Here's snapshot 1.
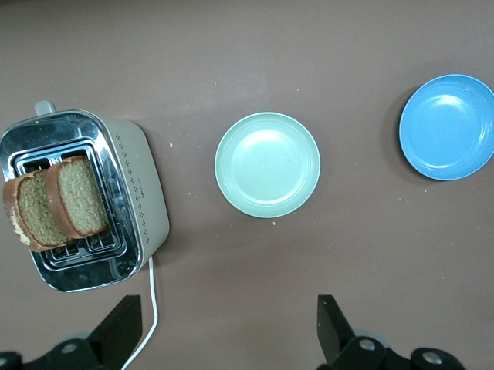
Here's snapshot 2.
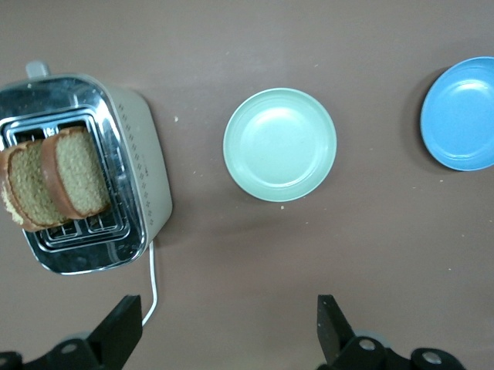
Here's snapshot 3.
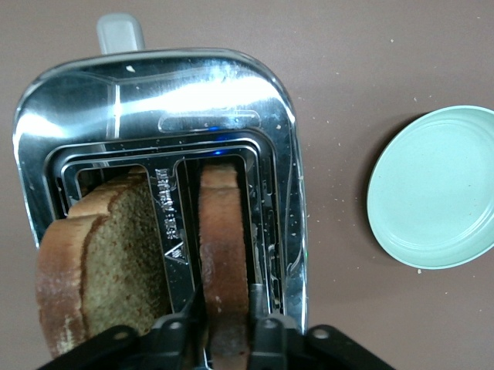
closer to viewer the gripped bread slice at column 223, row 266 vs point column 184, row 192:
the gripped bread slice at column 223, row 266
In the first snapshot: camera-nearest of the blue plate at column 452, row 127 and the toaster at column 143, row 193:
the toaster
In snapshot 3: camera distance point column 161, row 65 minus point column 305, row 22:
-169 millimeters
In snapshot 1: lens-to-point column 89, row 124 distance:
394 millimeters
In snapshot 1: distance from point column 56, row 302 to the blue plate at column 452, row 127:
870 millimeters
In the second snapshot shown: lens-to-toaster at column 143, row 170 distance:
414 millimeters
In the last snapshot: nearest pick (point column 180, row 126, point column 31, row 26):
point column 180, row 126
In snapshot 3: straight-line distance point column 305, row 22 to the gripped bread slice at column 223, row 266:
286 millimeters
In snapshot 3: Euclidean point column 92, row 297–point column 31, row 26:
300 millimeters
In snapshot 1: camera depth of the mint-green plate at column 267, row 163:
580 millimeters
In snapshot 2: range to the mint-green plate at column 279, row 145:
543 millimeters
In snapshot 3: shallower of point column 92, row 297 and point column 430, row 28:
point column 92, row 297
